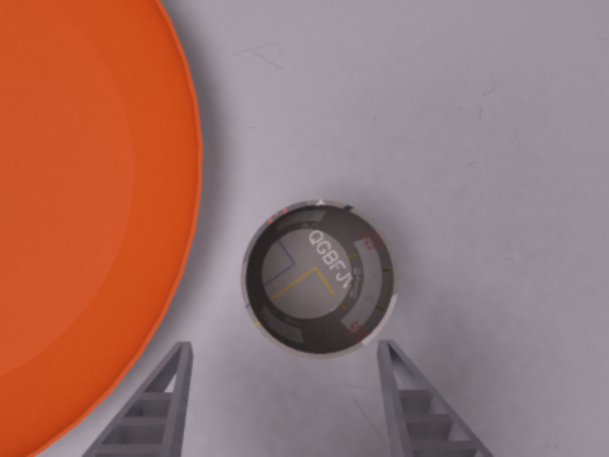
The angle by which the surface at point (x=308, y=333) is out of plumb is 7°.
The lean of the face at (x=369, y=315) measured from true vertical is 4°.
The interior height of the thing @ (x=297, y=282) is 4 centimetres.
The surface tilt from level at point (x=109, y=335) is 35°.
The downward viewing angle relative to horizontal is 84°.
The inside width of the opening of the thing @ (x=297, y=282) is 4 centimetres.
